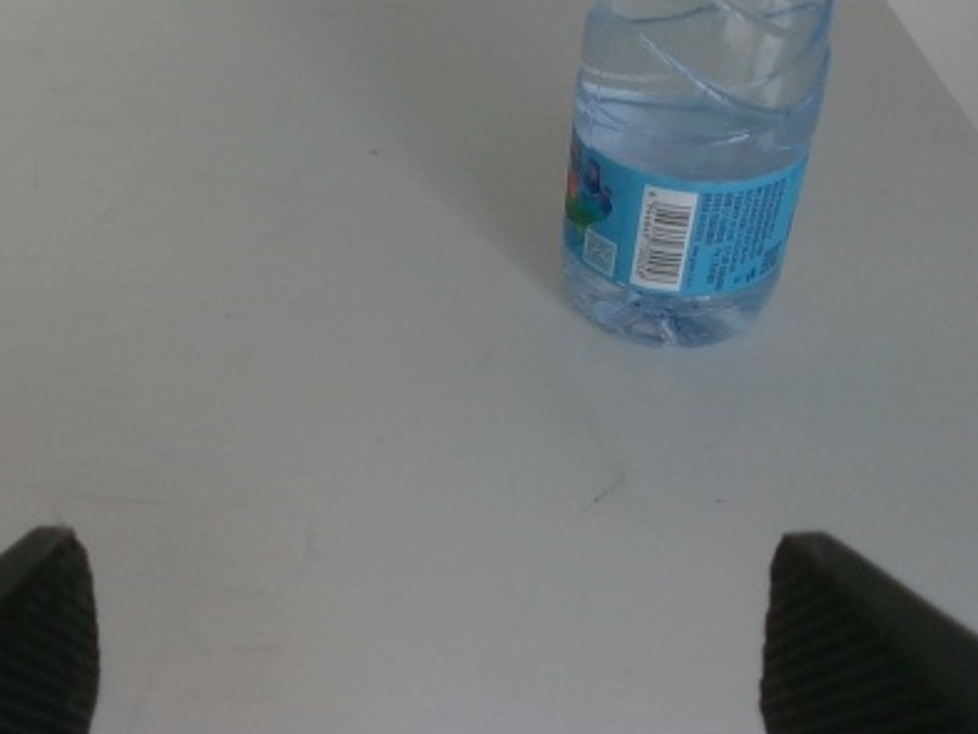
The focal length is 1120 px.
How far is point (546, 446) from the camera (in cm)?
31.4
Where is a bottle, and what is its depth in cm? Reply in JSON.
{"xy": [707, 53], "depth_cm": 28.6}
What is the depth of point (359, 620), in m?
0.269
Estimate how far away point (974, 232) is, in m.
0.392
